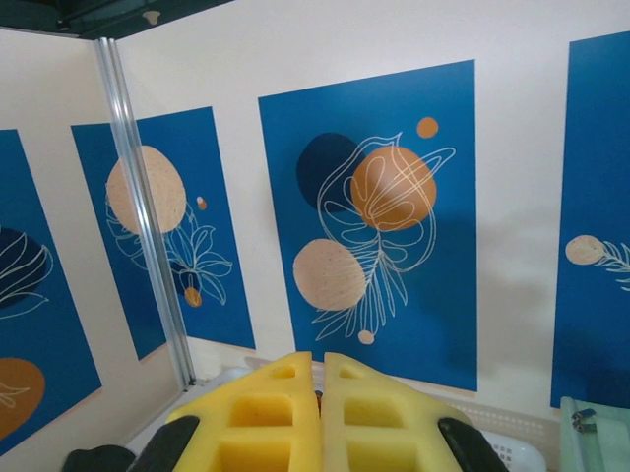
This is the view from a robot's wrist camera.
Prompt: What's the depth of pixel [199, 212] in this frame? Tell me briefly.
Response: The camera sees pixel [199, 212] at a depth of 37.9 inches.

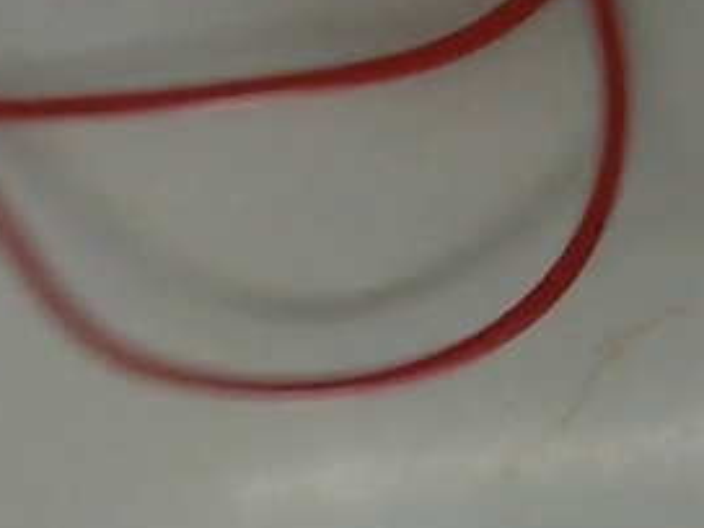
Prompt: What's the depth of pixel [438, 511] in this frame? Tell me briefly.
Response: The camera sees pixel [438, 511] at a depth of 5.9 inches.

